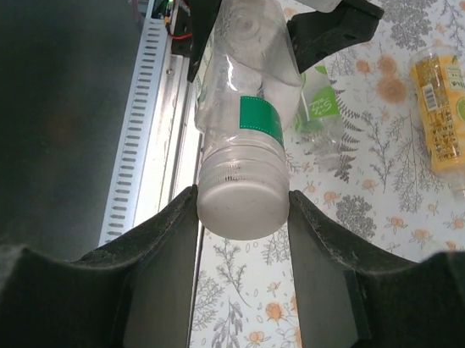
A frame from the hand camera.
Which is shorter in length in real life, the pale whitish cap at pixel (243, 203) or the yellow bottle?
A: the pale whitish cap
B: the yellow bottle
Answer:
A
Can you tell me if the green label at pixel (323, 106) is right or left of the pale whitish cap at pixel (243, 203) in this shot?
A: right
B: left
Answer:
A
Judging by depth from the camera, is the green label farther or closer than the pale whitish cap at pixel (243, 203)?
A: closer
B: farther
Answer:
B
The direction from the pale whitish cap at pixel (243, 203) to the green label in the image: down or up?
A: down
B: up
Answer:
B
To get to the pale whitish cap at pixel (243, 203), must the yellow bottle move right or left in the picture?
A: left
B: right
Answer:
A
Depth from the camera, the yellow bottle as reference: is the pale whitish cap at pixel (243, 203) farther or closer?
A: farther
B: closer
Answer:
B
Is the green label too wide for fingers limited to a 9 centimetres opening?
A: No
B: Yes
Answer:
A
